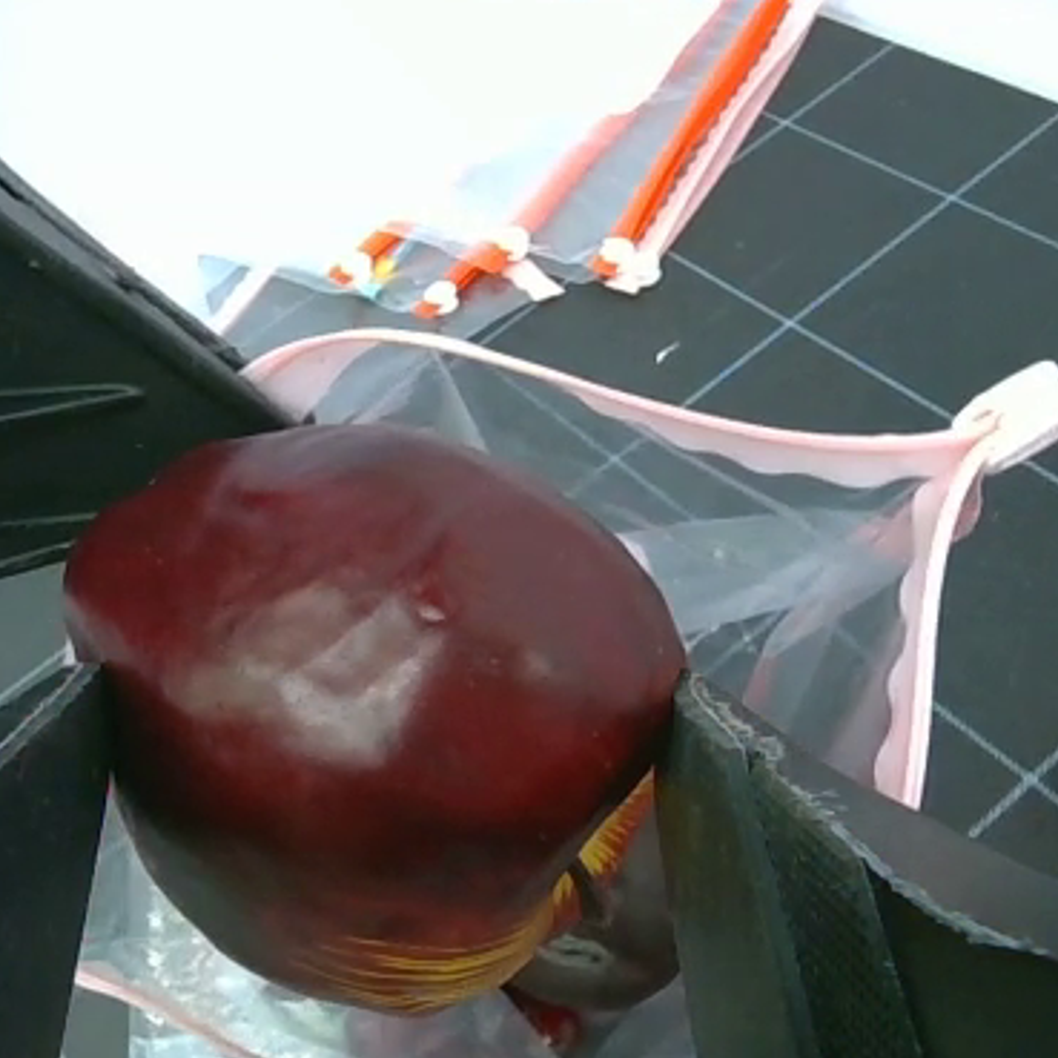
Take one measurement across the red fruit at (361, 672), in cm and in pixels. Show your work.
True size ≈ 7.1 cm
Opposite edges: (222, 951), (472, 451)
Apparent size = √((472 - 222)² + (951 - 451)²) = 559 px
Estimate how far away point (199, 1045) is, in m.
0.40
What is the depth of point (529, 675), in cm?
12.4
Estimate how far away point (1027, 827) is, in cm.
36.9
